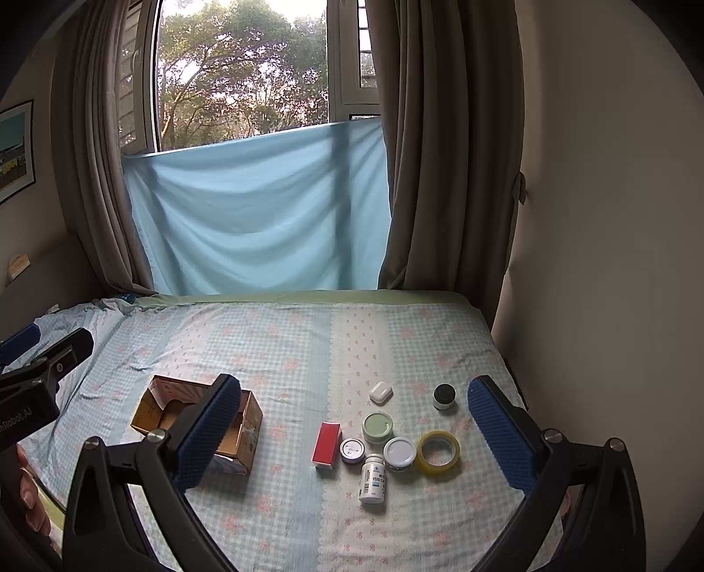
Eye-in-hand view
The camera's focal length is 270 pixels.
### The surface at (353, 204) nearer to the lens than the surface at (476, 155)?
No

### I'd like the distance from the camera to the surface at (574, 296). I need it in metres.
I'd estimate 0.510 m.

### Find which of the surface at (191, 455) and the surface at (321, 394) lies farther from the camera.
It would be the surface at (321, 394).

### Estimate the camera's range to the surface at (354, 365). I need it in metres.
About 0.700 m.

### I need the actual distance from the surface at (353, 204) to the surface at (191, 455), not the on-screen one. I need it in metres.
About 1.039 m.

